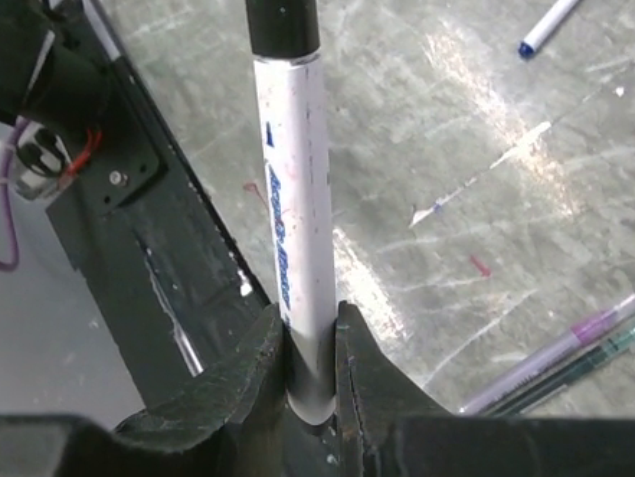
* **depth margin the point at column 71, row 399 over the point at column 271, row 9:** 347 mm
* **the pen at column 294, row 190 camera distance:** 110 mm
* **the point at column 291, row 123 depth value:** 104 mm
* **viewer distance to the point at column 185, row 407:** 79 mm
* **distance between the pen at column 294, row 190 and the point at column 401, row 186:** 267 mm
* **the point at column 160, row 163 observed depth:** 436 mm
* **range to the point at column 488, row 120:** 353 mm
